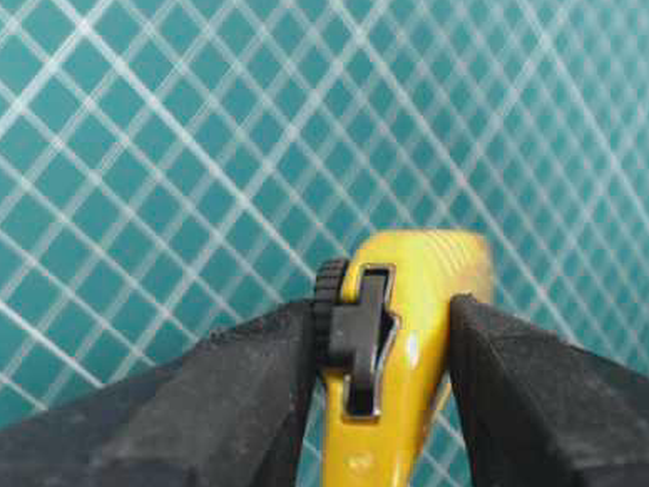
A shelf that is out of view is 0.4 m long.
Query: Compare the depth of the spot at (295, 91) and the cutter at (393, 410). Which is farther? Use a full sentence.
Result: In this photo, of the spot at (295, 91) and the cutter at (393, 410), the more distant one is the spot at (295, 91).
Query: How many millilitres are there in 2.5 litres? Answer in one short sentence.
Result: There are 2500 millilitres in 2.5 litres.
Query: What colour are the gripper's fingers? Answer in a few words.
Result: Black or dark grey
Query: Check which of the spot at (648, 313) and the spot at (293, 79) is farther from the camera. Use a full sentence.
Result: Of the spot at (648, 313) and the spot at (293, 79), the one with the larger depth is the spot at (648, 313).
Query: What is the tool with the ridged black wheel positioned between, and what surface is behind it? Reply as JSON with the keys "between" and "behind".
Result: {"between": "the two gripper fingers", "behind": "the mat with grid lines"}
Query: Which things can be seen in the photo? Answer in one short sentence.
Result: A yellow cutter with a black slider, two dark gripper fingers and a green mat with a white grid are in view.
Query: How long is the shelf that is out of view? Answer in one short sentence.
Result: The shelf is 0.4 m long.
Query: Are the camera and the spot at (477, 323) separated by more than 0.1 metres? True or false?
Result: True.
